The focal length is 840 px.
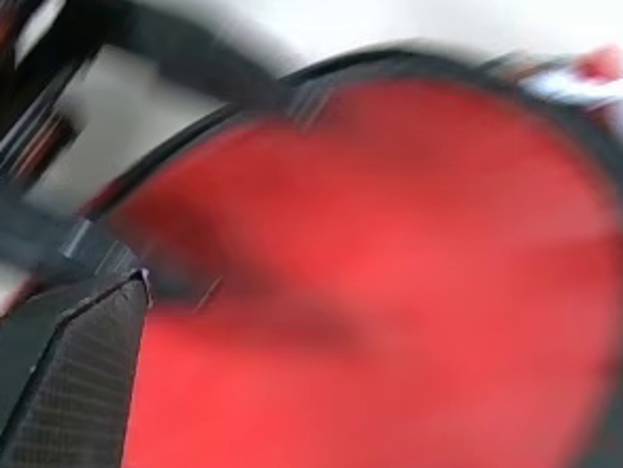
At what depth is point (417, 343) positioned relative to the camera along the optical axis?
0.208m

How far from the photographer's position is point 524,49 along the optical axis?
26.4 cm

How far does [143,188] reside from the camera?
0.827 feet

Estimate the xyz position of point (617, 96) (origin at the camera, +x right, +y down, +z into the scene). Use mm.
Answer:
(87, -39, 237)

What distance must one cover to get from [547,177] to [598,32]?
0.065 metres

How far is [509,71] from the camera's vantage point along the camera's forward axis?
0.812 feet

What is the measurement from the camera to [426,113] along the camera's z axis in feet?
0.803

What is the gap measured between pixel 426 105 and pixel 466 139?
0.059 feet

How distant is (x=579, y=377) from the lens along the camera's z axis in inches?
7.54

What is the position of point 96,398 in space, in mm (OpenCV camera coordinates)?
(-22, 17, 86)

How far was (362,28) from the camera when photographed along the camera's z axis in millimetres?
287

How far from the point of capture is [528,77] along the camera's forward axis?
246 millimetres

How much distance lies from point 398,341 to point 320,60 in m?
0.114

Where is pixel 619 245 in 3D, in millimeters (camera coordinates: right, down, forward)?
(77, 3, 207)

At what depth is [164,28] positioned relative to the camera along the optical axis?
233 millimetres
